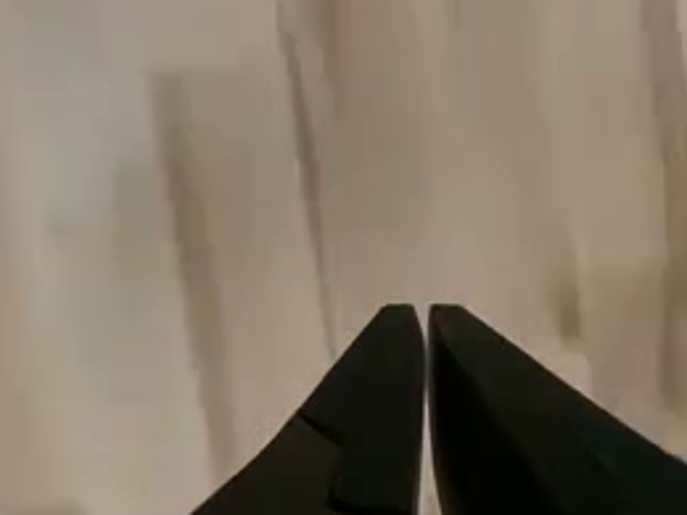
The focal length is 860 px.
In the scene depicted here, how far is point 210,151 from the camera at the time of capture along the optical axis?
0.273 m

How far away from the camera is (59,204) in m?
0.271

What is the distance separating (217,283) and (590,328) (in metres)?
0.127

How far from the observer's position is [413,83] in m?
0.276

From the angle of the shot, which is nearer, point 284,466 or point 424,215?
point 284,466

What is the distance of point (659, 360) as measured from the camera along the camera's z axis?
0.302 meters

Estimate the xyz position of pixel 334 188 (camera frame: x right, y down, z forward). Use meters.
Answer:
(-0.003, -0.022, 0.280)

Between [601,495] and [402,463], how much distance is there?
0.016m

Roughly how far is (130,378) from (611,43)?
0.191m

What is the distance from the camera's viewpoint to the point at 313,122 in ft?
0.902

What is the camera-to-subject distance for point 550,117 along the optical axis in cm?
28.3

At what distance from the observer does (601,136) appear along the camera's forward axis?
11.24 inches

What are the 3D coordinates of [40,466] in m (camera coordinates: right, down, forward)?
(-0.097, 0.067, 0.284)

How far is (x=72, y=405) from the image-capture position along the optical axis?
0.281 metres

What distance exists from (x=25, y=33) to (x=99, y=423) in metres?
0.125

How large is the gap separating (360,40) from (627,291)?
0.124 meters

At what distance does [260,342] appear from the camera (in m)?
0.285

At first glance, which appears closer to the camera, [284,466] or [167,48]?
[284,466]

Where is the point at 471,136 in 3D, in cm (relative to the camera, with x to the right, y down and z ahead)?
(4.2, -4.0, 28.2)

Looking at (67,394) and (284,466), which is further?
(67,394)

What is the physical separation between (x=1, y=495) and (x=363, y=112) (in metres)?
0.169
